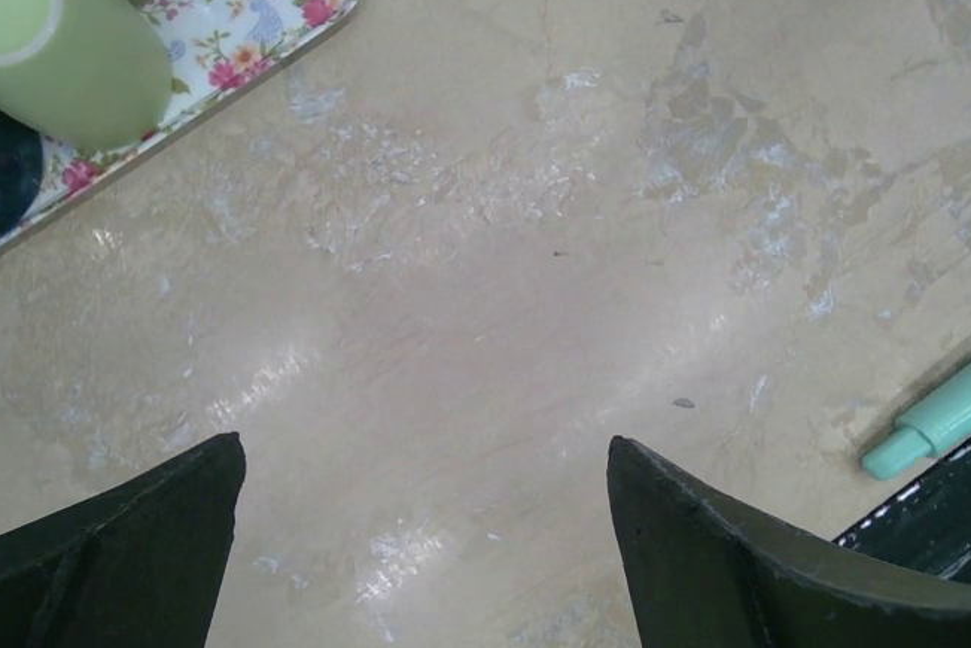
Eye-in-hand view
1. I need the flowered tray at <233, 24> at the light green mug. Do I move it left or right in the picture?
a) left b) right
a
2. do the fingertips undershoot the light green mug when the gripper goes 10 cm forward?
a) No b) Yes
b
